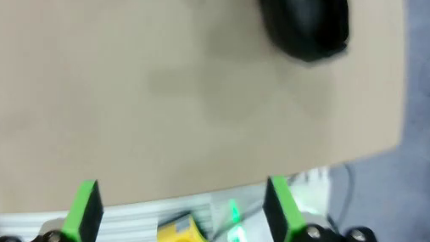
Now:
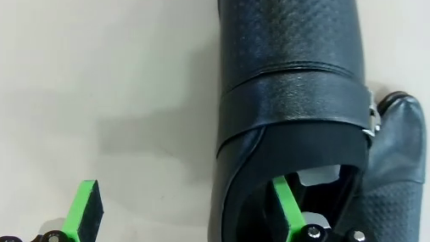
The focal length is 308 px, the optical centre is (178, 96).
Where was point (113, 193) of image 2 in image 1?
out of view
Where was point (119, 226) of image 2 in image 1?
out of view
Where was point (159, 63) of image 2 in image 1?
out of view
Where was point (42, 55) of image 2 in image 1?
out of view
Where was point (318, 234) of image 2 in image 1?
on the gripper
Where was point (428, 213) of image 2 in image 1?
out of view
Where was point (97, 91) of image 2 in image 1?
out of view
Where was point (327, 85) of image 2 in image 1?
out of view
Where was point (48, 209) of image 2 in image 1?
out of view
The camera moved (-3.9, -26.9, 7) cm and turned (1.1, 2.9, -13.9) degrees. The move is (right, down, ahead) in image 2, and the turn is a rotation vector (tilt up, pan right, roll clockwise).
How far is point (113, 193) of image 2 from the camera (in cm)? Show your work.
Match in image 1: out of view, so can't triangulate
Estimated depth ~ 22.2 cm
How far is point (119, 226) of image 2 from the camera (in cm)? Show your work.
Match in image 1: out of view, so can't triangulate
Estimated depth ~ 23.1 cm
